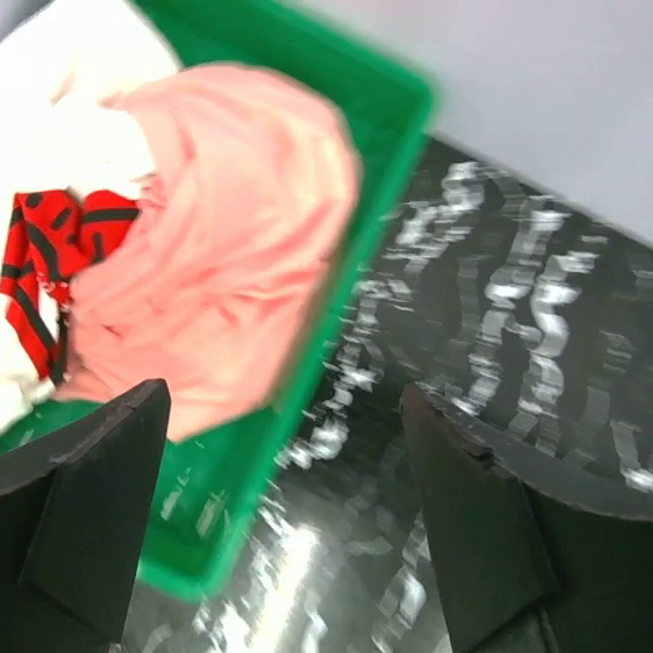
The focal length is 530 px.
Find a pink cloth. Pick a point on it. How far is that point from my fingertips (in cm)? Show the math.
Where the fingertips would meet: pixel (285, 400), depth ≈ 14.9 cm
Pink cloth: pixel (197, 302), depth ≈ 32.8 cm
Ahead = object depth − fingertip depth = 32.8 − 14.9 = 17.9 cm
Right of the fingertips ≈ -5.6 cm
Down from the fingertips ≈ -3.7 cm
Distance = √(ahead² + right² + down²) = √(17.9² + (-5.6)² + (-3.7)²) = 19.1 cm
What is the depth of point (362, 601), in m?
0.367
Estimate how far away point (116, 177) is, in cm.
29.6
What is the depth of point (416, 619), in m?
0.371
